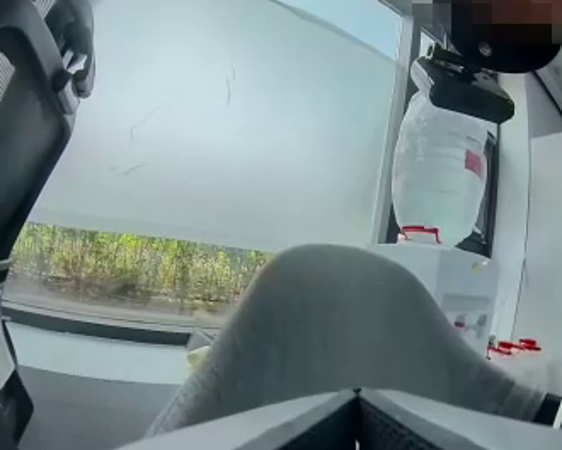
From this vantage point, how far off is the point at 131,195?
Options: 37.9 inches | 18.8 inches
37.9 inches
Guess how far the point at 355,138 is from the lens.
Options: 31.5 inches | 20.7 inches | 13.6 inches | 48.0 inches
48.0 inches
distance from camera to the point at 152,389?
Options: 25.0 inches | 53.4 inches
25.0 inches
At what distance from the camera does the point at 152,92 appear?
Options: 28.0 inches | 39.3 inches
39.3 inches
If I'm looking through this camera, how far away is the point at 130,162?
Options: 79.1 inches | 38.1 inches | 164.2 inches | 340.6 inches
38.1 inches
If you stretched a string from the point at 281,329 straight to the point at 181,132, how long would it be?
Options: 38.5 inches | 67.8 inches | 210.5 inches | 119.4 inches
38.5 inches
